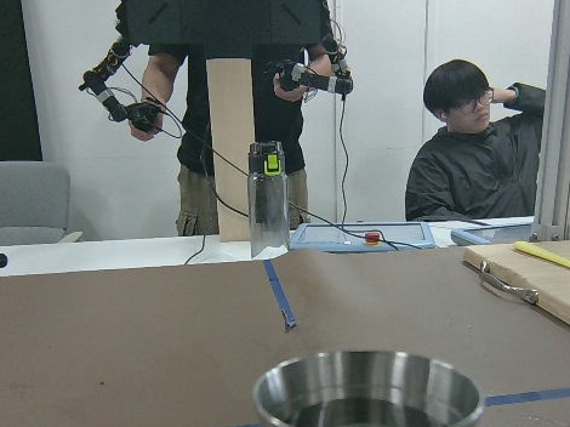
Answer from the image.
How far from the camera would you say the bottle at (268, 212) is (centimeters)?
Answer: About 95.1 centimeters.
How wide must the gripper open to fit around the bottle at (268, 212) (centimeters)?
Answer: About 6.3 centimeters.
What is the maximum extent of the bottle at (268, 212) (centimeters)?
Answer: About 17.3 centimeters.
